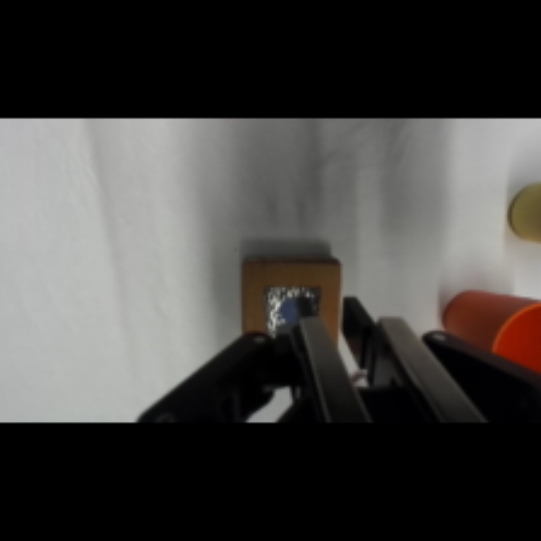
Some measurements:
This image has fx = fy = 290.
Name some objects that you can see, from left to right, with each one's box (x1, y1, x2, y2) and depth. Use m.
1. brown wooden block: [242, 258, 341, 343]; 0.252 m
2. orange cup: [444, 290, 541, 374]; 0.281 m

